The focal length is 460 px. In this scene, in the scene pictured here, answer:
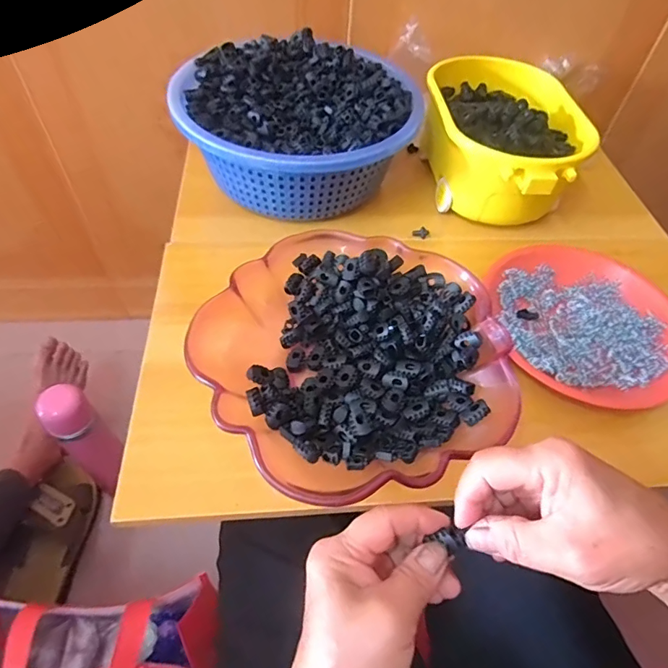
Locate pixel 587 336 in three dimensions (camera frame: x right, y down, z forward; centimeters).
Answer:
(24.5, 0.2, 44.7)

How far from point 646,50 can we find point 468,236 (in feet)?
1.551

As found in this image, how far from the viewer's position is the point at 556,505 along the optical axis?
23.5 centimetres

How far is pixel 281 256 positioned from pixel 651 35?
2.258ft

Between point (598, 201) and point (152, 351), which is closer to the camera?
point (152, 351)

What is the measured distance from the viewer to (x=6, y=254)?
877mm

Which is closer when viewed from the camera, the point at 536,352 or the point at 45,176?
the point at 536,352

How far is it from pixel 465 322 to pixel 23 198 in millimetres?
791

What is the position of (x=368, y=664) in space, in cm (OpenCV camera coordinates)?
(1.6, 15.3, 21.5)

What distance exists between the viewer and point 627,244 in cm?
56.1

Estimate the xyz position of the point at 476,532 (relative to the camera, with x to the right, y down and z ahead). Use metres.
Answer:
(0.078, 0.109, 0.253)

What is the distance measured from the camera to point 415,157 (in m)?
0.644

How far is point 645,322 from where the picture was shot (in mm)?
454

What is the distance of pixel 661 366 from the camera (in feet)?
1.387

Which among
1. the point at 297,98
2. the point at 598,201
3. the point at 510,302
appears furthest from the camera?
the point at 598,201

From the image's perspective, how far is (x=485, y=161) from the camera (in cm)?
47.8

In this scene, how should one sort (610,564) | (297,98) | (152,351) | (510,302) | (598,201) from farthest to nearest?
1. (598,201)
2. (297,98)
3. (510,302)
4. (152,351)
5. (610,564)

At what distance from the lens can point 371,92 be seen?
522 millimetres

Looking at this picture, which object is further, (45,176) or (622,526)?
(45,176)

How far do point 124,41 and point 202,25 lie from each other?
0.108 metres

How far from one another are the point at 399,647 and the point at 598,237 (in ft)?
1.732

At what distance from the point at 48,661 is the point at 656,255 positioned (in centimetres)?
93.2

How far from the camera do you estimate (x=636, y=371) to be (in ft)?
1.386
